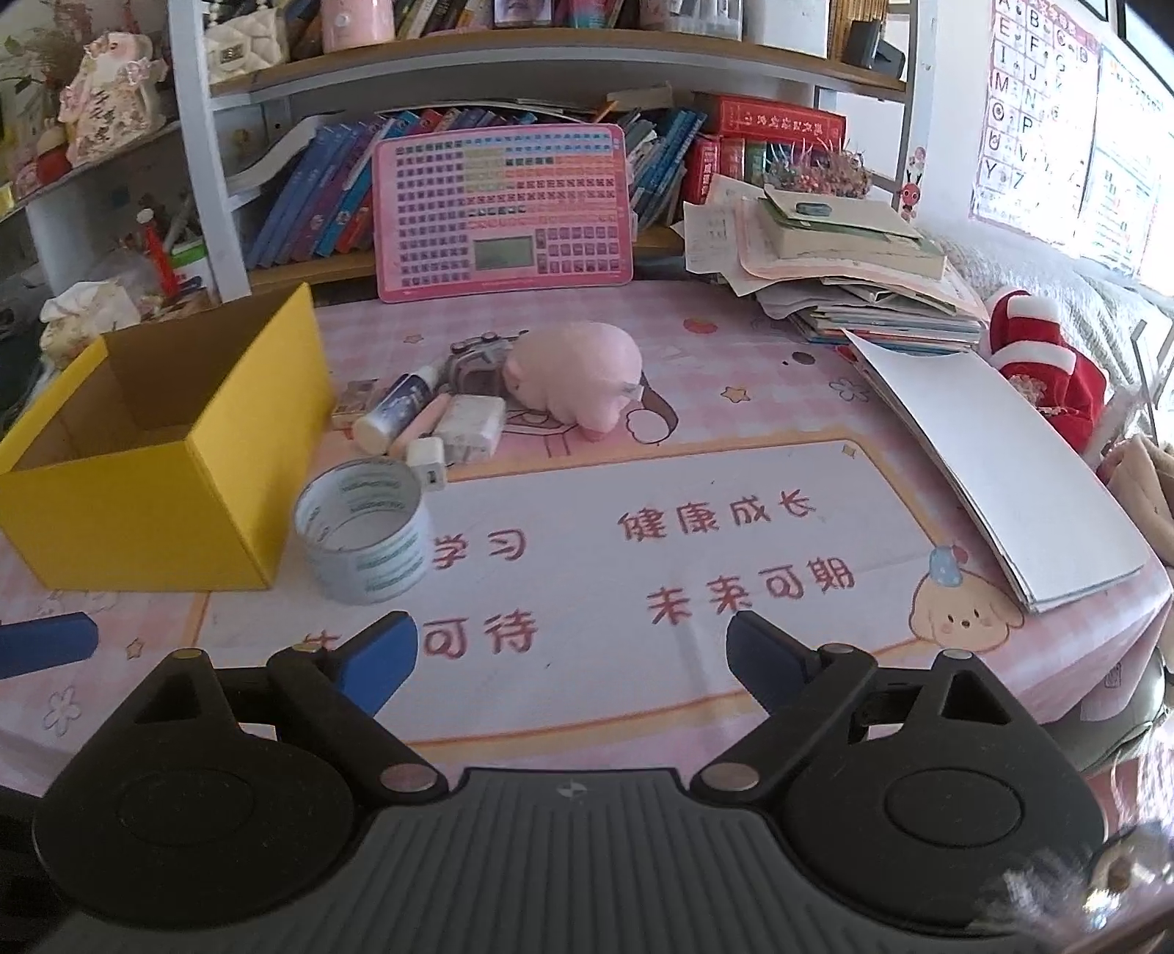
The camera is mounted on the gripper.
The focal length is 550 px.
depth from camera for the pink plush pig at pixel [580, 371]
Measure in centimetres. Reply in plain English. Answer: Along the camera's viewing axis, the pink plush pig at pixel [580, 371] is 38.4 cm out.
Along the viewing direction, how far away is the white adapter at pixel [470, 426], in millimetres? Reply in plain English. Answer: The white adapter at pixel [470, 426] sits 381 mm from the camera.
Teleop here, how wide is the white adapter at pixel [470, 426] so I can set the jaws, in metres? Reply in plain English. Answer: Width-wise, the white adapter at pixel [470, 426] comes in at 0.049 m.
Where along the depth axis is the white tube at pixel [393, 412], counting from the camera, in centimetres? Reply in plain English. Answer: The white tube at pixel [393, 412] sits 39.1 cm from the camera.
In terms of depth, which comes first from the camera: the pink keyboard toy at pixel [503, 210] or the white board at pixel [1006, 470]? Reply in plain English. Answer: For the pink keyboard toy at pixel [503, 210] versus the white board at pixel [1006, 470], closer to the camera is the white board.
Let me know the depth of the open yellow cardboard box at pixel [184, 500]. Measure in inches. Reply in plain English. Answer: Seen from the camera, the open yellow cardboard box at pixel [184, 500] lies at a depth of 9.7 in.
